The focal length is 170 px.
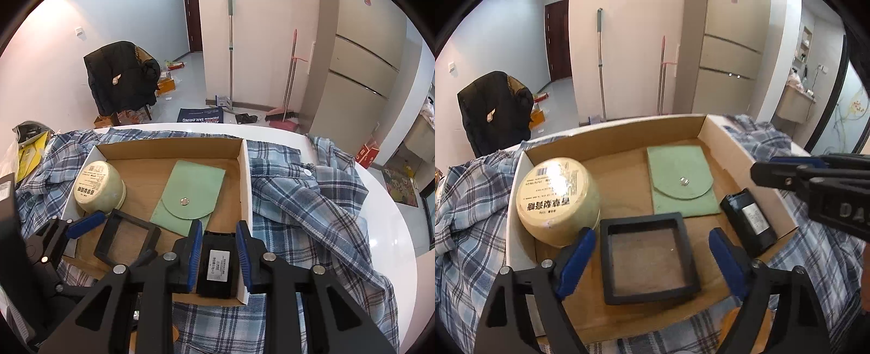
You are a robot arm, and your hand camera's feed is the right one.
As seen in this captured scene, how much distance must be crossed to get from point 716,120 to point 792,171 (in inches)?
10.42

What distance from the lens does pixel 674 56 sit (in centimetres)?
115.5

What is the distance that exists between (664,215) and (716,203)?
65mm

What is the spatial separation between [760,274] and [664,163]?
5.94 inches

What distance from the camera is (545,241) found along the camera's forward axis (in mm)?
102

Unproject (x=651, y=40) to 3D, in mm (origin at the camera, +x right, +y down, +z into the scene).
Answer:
(-14, -1194, 1012)

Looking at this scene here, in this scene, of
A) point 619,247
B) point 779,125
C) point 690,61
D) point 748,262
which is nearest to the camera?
point 748,262

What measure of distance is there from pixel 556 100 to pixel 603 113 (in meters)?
1.436

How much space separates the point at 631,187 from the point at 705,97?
1.170 m

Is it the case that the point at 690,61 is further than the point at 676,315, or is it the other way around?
the point at 690,61

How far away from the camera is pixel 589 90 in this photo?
1.274m

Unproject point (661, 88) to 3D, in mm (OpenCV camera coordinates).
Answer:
(70, -768, 1198)

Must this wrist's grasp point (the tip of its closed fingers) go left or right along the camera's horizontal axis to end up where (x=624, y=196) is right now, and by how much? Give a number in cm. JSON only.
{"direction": "left", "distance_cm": 2.8}

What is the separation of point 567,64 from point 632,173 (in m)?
4.240

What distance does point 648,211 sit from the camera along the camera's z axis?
159 millimetres

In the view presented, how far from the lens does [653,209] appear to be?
0.526 feet

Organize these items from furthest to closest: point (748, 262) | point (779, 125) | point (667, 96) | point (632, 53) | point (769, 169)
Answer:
point (779, 125), point (667, 96), point (632, 53), point (769, 169), point (748, 262)

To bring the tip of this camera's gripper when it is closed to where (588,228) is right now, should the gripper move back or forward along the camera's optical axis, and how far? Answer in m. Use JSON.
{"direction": "back", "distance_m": 0.023}

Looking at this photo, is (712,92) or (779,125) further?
(779,125)

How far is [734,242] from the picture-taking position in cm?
14.2

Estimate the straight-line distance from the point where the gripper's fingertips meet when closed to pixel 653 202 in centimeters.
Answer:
3.8

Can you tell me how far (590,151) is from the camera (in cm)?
18.6

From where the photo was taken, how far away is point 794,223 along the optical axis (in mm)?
115

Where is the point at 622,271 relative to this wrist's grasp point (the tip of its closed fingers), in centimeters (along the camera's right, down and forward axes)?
(-2.4, 3.6, -1.0)

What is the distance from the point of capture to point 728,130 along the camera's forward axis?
0.271m

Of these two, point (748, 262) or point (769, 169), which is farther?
point (769, 169)

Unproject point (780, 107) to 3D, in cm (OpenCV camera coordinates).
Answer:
(137.5, -82.0, 125.9)
